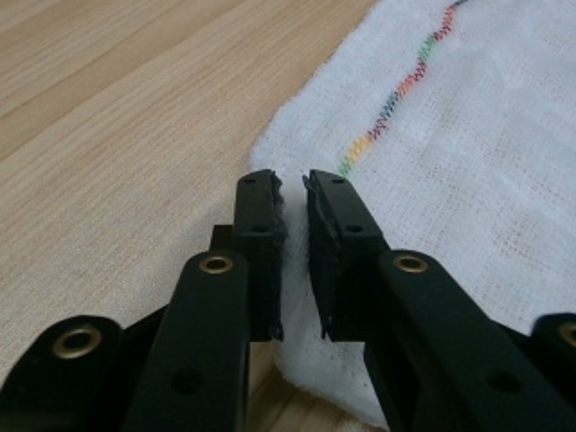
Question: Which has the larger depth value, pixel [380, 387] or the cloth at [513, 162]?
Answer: The cloth at [513, 162]

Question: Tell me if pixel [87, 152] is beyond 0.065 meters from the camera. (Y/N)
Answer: Y

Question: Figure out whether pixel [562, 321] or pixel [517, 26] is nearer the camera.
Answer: Pixel [562, 321]

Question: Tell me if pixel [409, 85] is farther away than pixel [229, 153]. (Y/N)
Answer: Y

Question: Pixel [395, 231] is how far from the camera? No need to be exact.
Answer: 0.11 meters

